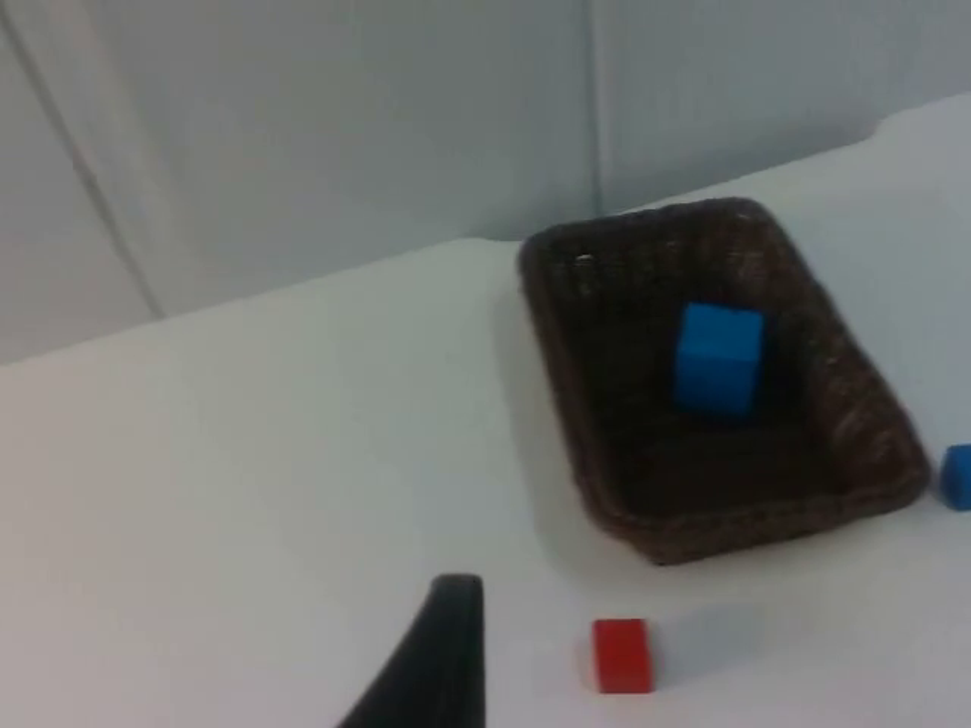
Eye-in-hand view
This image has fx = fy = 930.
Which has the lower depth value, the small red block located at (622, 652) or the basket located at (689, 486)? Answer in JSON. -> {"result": "small red block"}
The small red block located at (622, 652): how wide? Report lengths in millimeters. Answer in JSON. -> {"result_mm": 28}
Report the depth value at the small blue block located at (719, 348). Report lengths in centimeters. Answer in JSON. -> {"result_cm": 59}
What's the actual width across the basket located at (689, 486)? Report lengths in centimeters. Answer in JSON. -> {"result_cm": 19}
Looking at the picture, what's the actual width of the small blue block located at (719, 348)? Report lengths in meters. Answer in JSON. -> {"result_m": 0.05}
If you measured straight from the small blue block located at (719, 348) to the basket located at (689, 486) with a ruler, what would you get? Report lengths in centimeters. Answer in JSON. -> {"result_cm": 9}
